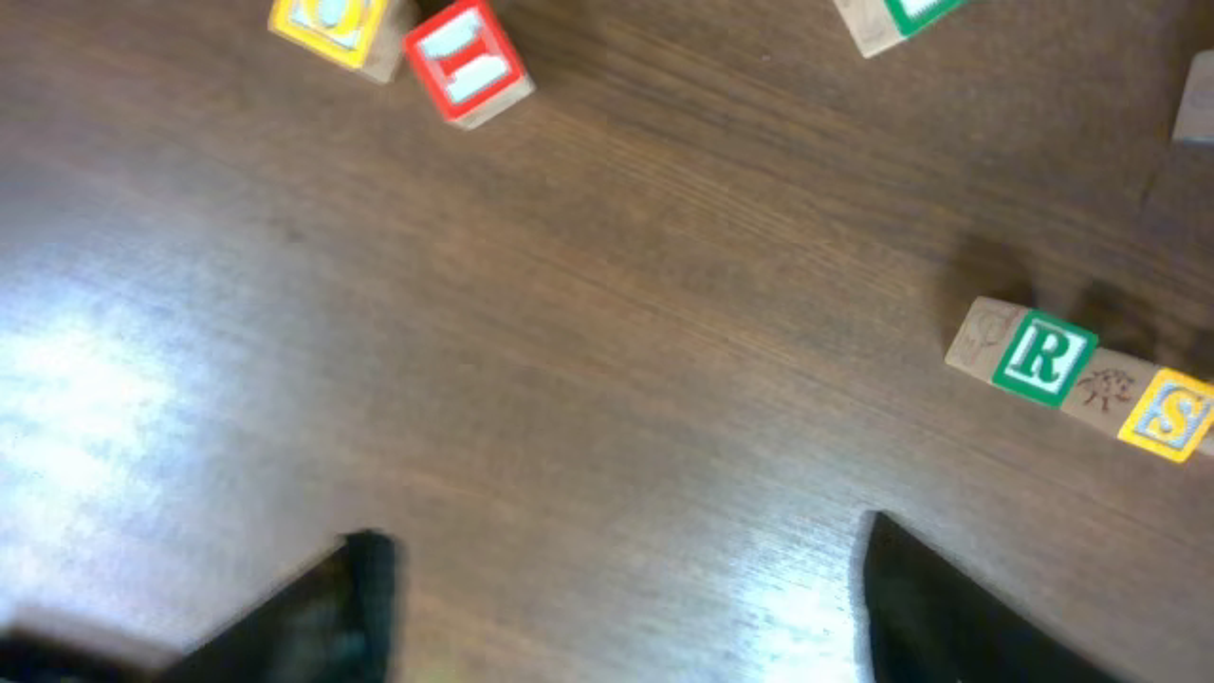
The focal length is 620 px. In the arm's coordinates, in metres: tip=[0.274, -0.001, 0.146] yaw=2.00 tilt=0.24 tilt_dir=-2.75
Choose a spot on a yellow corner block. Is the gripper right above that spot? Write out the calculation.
Yellow corner block: at (331, 27)
Going straight down, the gripper lands at: (602, 343)
Gap right in the picture ≈ -0.086 m
Gap up in the picture ≈ 0.110 m
Picture right, in the arm's axes = (cos(yaw), sin(yaw)) = (cos(2.00), sin(2.00)) = (-0.416, 0.909)
Picture up, in the arm's axes = (-sin(yaw), cos(yaw)) = (-0.909, -0.416)
Move = gap right · picture right + gap up · picture up = -0.086 · (-0.416, 0.909) + 0.110 · (-0.909, -0.416) = (-0.064, -0.124) m
New position = tip + move = (0.274, -0.001) + (-0.064, -0.124) = (0.210, -0.125) m
Length of the move = √((-0.064)² + (-0.124)²) = 0.140 m
Lined up (within 0.02 m)? 0.140 ≥ 0.02, so no
